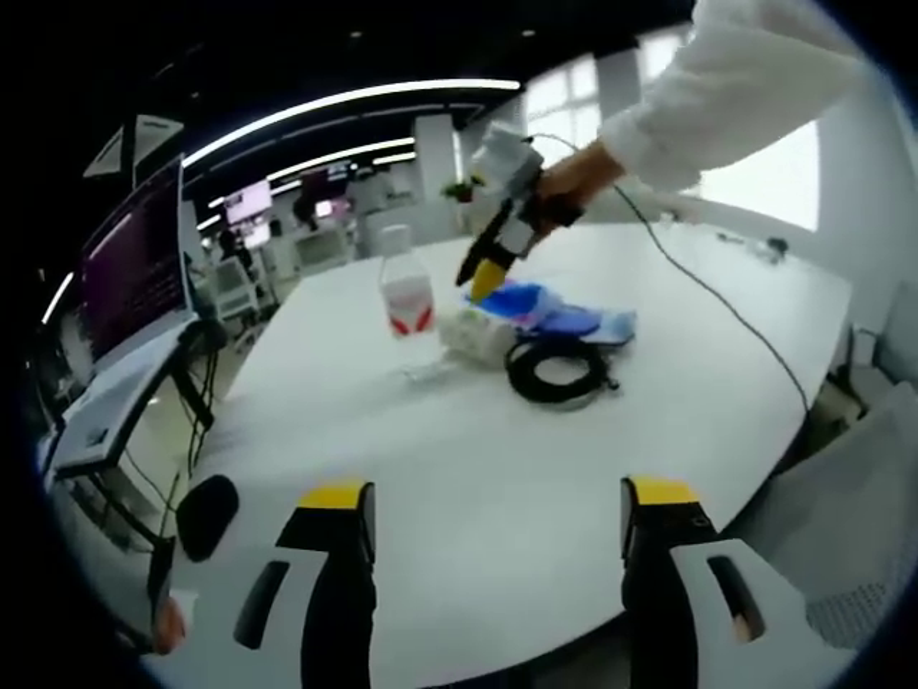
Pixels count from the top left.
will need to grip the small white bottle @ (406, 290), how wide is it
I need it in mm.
53 mm
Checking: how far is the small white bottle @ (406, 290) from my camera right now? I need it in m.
0.296 m
